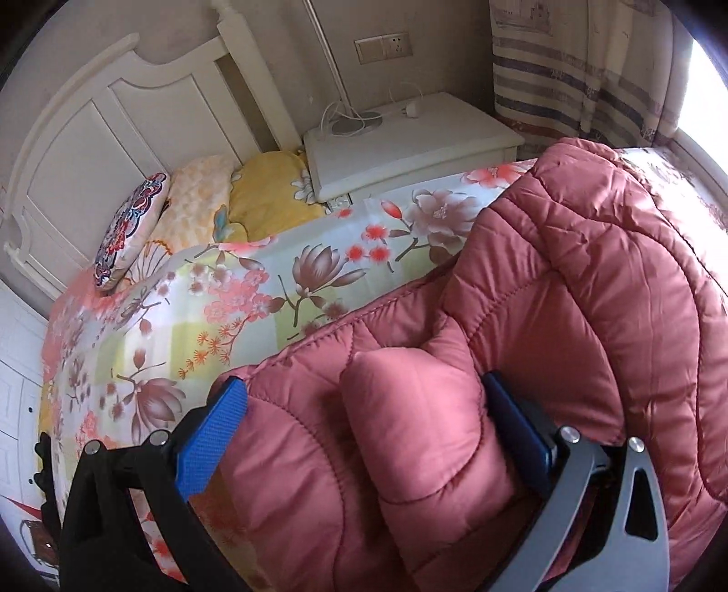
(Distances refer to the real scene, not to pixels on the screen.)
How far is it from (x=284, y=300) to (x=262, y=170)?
610 mm

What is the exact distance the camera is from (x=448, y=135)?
580mm

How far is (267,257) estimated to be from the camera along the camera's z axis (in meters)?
0.274

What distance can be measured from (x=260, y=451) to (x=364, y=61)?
37.15 inches

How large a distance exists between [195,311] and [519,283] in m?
0.262

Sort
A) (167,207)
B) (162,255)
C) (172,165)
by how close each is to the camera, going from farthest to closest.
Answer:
(172,165) > (167,207) > (162,255)

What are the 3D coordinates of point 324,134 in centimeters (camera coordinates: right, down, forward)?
(-11.2, -48.6, 71.8)

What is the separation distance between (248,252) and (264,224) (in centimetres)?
34.0

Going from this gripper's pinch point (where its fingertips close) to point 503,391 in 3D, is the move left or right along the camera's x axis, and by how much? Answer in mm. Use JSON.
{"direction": "right", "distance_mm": 51}

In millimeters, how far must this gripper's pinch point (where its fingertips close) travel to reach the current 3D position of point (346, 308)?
96

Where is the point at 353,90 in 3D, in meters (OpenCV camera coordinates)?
(-0.030, -0.646, 0.695)

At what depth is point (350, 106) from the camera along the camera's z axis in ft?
2.240

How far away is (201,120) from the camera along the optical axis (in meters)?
0.609

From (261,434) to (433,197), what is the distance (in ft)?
0.820

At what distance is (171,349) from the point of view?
213 mm

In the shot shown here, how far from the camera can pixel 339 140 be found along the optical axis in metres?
0.677

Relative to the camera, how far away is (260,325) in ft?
0.764

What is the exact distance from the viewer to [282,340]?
0.721 feet

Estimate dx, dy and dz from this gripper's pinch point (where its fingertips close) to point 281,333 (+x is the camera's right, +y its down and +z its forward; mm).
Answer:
(-66, -8, 93)

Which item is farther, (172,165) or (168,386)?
(172,165)

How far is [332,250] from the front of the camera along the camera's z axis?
255mm

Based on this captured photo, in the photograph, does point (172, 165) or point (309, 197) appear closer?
point (309, 197)

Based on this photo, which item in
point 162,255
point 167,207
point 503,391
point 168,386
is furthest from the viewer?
point 167,207

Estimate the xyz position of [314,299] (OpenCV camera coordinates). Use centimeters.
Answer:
(-4.0, -0.1, 23.3)

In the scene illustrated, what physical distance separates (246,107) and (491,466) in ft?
3.020

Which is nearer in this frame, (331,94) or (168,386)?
(168,386)

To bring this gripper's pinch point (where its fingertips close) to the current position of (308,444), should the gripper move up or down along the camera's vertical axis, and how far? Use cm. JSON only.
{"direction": "down", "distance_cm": 2.1}
